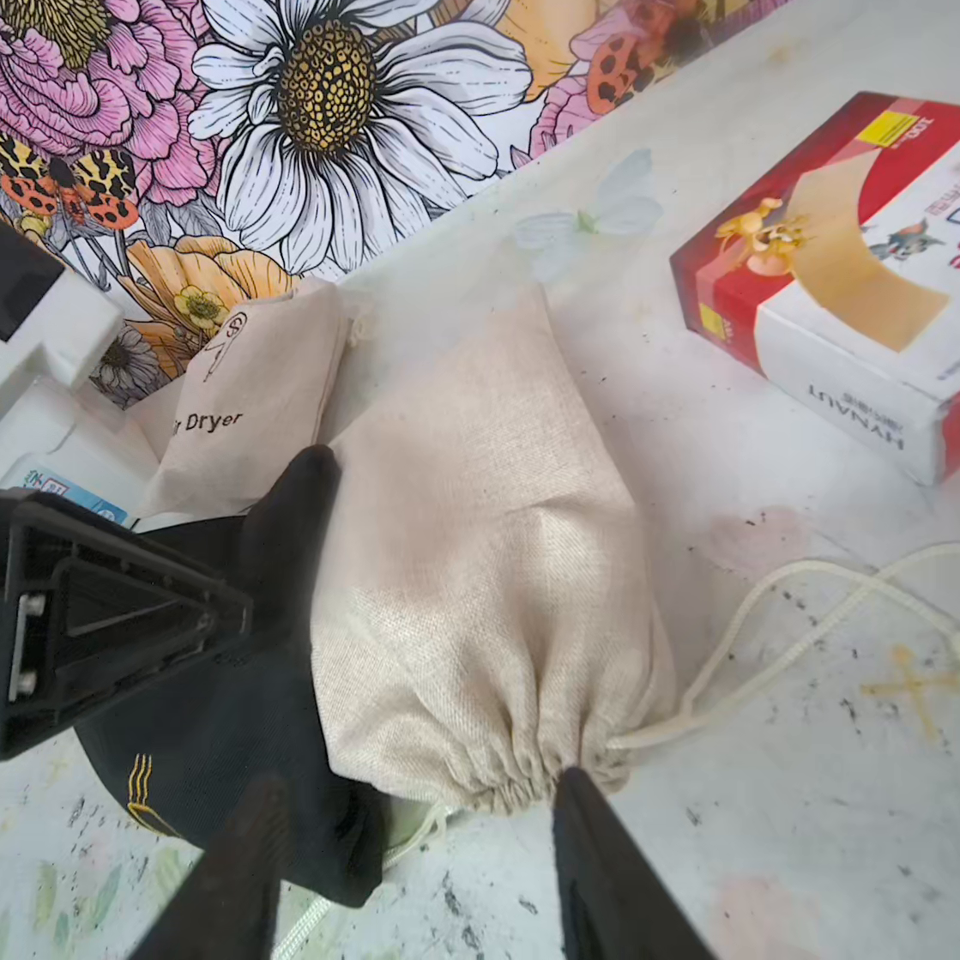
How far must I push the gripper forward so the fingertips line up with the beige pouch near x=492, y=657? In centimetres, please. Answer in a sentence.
Along the gripper's pointing direction, the beige pouch near x=492, y=657 lies ahead of the fingertips by 7.6 centimetres.
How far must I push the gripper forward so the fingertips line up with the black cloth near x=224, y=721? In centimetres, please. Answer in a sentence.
Along the gripper's pointing direction, the black cloth near x=224, y=721 lies ahead of the fingertips by 11.3 centimetres.
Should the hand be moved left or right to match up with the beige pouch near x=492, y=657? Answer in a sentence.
The beige pouch near x=492, y=657 lies to the gripper's right.
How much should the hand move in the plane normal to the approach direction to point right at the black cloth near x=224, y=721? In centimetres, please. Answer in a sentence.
To center the black cloth near x=224, y=721 on the tool axis, the gripper moves 8.2 centimetres to the left and 11.4 centimetres down.
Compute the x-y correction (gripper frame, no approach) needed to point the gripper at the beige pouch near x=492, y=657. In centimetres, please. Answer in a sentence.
In the tool frame, pointing the fingers straight at the beige pouch near x=492, y=657 calls for a shift of 2.4 centimetres to the right and 4.4 centimetres down.
